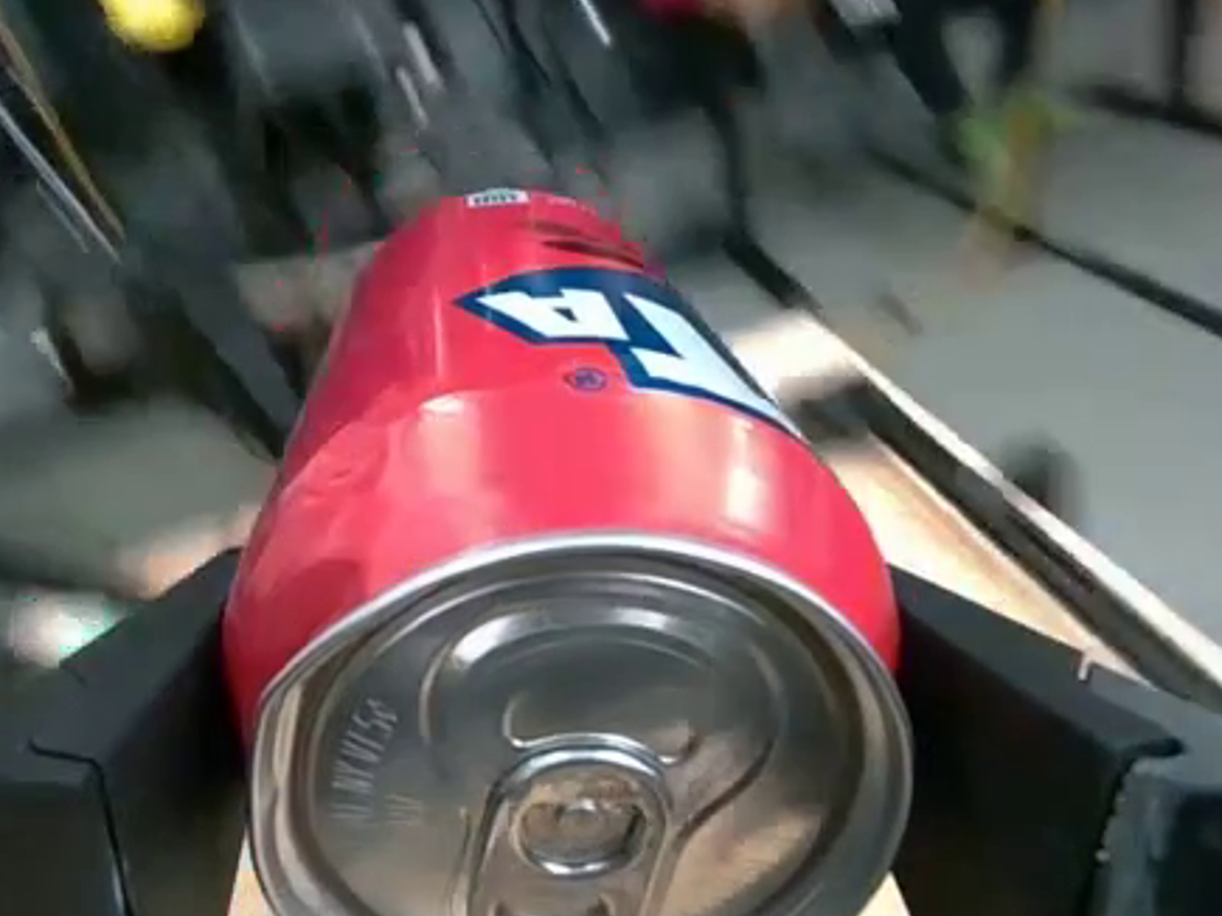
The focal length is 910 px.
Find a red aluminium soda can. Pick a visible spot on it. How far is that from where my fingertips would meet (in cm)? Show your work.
Where the fingertips would meet: pixel (569, 588), depth ≈ 10.9 cm
Red aluminium soda can: pixel (560, 611), depth ≈ 7.3 cm
Ahead = object depth - fingertip depth = 7.3 - 10.9 = -3.6 cm
Right of the fingertips ≈ -0.4 cm
Down from the fingertips ≈ -0.4 cm
Distance = sqrt(ahead^2 + right^2 + down^2) = sqrt((-3.6)^2 + (-0.4)^2 + (-0.4)^2) = 3.6 cm
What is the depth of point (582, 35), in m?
3.30
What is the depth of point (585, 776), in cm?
7.7
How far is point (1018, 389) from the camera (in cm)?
206.1
